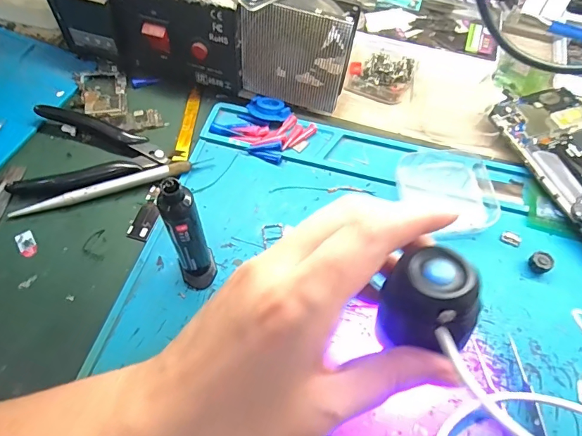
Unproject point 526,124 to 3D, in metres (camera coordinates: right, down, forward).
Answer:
(0.182, -0.072, 0.321)

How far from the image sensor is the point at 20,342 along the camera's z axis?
0.24 meters

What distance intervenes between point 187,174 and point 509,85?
0.29 m

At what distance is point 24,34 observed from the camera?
0.37m

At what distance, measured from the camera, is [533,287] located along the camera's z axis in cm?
26.9

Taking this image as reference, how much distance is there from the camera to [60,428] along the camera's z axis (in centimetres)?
15.6

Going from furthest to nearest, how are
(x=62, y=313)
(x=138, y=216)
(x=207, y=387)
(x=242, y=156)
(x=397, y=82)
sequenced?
1. (x=397, y=82)
2. (x=242, y=156)
3. (x=138, y=216)
4. (x=62, y=313)
5. (x=207, y=387)

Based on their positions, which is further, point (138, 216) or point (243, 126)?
point (243, 126)

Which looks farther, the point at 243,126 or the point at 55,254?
the point at 243,126

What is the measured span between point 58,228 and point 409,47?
338 millimetres

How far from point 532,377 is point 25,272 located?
317mm

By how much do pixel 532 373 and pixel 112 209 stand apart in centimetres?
28.8

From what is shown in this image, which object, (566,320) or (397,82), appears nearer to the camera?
(566,320)

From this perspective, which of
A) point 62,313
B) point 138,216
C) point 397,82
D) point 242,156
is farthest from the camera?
point 397,82

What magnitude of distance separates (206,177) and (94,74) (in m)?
0.15

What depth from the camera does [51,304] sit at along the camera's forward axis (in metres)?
0.25

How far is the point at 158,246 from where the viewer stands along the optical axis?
26.9 centimetres

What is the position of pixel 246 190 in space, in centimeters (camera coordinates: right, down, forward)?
(-3.3, -2.0, 29.6)

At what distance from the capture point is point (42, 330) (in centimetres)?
24.3

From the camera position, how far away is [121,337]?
0.24 metres

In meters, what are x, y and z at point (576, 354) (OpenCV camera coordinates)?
(0.170, 0.081, 0.248)

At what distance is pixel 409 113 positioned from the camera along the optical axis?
0.35 metres

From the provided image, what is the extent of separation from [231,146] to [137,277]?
12.1cm
